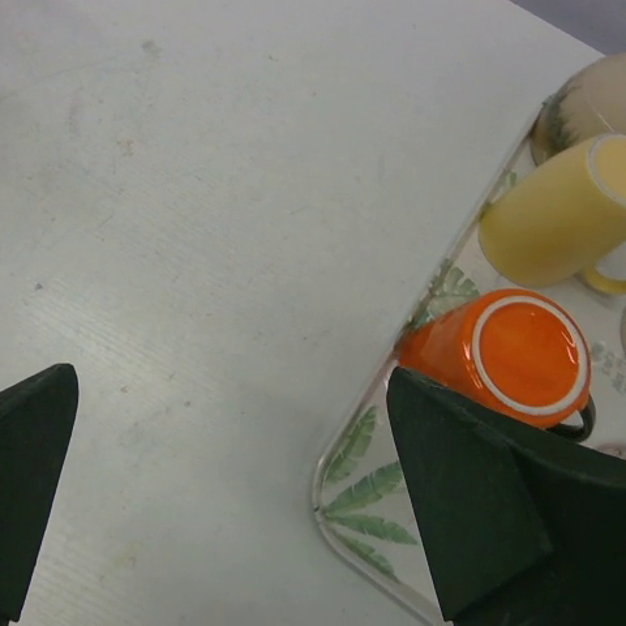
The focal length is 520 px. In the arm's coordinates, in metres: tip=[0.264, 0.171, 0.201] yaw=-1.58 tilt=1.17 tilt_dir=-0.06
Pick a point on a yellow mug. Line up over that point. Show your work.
Yellow mug: pixel (566, 209)
Where the gripper would land: (201, 428)
Gap right in the image ≈ 0.229 m
Gap up in the image ≈ 0.134 m
Image right, in the arm's axes = (cos(yaw), sin(yaw)) = (cos(-1.58), sin(-1.58)) = (-0.009, -1.000)
Image up, in the arm's axes = (-sin(yaw), cos(yaw)) = (1.000, -0.009)
Move = gap right × image right + gap up × image up = 0.229 × (-0.009, -1.000) + 0.134 × (1.000, -0.009) = (0.132, -0.230) m
New position = tip + move = (0.264, 0.171) + (0.132, -0.230) = (0.396, -0.059) m
Distance to move = √(0.132² + (-0.230)²) = 0.265 m
Already lined up (within 0.02 m)? 0.265 ≥ 0.02, so no
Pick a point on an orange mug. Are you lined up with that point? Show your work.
Orange mug: pixel (513, 359)
Where the gripper would land: (201, 428)
Gap right in the image ≈ 0.173 m
Gap up in the image ≈ 0.034 m
Image right, in the arm's axes = (cos(yaw), sin(yaw)) = (cos(-1.58), sin(-1.58)) = (-0.009, -1.000)
Image up, in the arm's axes = (-sin(yaw), cos(yaw)) = (1.000, -0.009)
Move = gap right × image right + gap up × image up = 0.173 × (-0.009, -1.000) + 0.034 × (1.000, -0.009) = (0.032, -0.173) m
New position = tip + move = (0.264, 0.171) + (0.032, -0.173) = (0.296, -0.002) m
Distance to move = √(0.032² + (-0.173)²) = 0.176 m
Lined up (within 0.02 m)? 0.176 ≥ 0.02, so no
